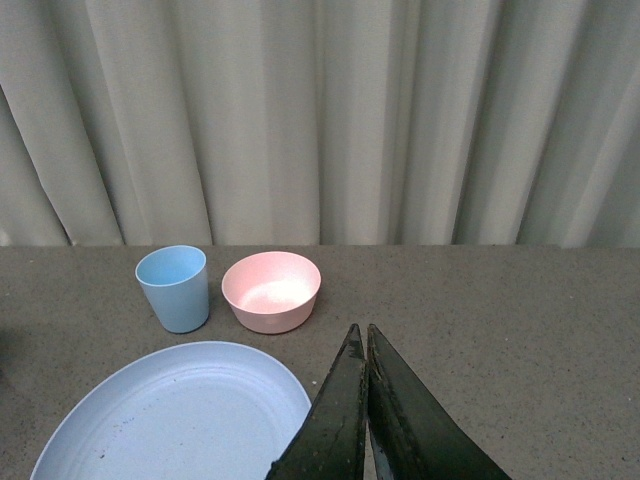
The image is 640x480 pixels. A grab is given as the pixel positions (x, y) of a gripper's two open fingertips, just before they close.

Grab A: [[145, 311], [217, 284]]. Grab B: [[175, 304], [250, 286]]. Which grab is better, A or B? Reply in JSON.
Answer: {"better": "A", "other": "finger_hits_object"}

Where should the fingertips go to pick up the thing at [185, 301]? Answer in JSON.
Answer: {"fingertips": [[140, 311], [218, 289]]}

